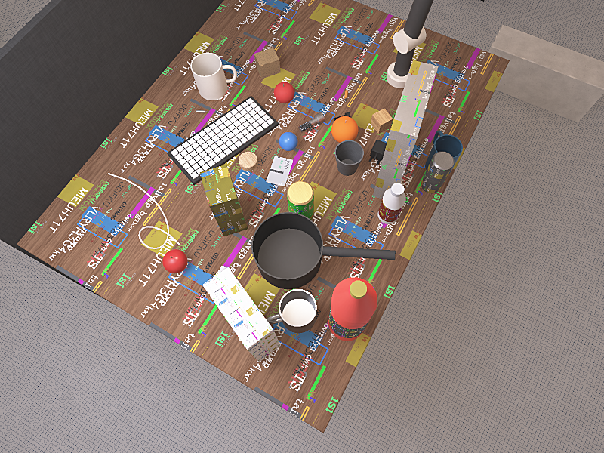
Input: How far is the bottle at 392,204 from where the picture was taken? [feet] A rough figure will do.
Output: 4
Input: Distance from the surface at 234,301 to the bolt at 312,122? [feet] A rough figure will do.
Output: 2
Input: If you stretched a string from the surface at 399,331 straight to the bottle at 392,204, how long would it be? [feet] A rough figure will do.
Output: 4
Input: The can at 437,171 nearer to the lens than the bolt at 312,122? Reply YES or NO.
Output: YES
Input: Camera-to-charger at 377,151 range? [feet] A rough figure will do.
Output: 4
